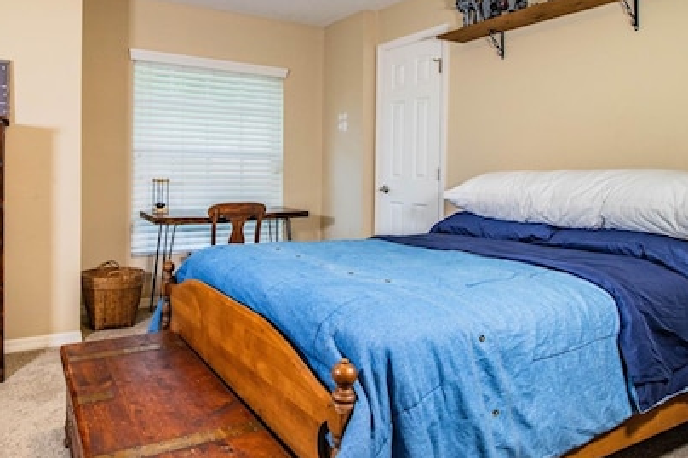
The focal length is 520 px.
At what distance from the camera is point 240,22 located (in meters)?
4.40

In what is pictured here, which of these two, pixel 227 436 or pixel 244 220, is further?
pixel 244 220

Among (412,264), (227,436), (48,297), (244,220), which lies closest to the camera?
(227,436)

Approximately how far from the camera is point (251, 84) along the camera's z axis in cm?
453

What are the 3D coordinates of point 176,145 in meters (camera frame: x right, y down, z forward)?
(-1.42, -0.70, 4.18)

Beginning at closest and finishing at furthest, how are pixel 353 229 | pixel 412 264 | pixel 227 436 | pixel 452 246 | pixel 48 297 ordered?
pixel 227 436
pixel 412 264
pixel 452 246
pixel 48 297
pixel 353 229

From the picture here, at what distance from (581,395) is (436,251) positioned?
3.11 ft

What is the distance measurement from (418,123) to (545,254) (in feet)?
6.59

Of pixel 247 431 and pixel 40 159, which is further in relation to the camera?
pixel 40 159

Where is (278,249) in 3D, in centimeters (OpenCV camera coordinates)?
(-31, 9, 235)

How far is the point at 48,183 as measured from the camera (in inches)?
120

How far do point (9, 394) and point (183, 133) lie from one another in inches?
94.8

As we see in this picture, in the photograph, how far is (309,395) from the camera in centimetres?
135

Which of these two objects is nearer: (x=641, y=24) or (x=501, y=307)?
(x=501, y=307)

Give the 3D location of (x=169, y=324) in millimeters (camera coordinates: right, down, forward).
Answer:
(-826, 445, 2395)

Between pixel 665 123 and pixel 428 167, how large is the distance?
1.56m

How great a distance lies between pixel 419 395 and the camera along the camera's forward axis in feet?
4.35

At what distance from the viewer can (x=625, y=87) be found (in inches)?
114

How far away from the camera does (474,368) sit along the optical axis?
1.43 m

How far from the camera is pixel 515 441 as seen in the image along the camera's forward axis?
153cm

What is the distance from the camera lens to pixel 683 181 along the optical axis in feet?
7.56

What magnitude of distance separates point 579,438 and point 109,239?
3411 millimetres

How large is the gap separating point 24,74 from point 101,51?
0.96m
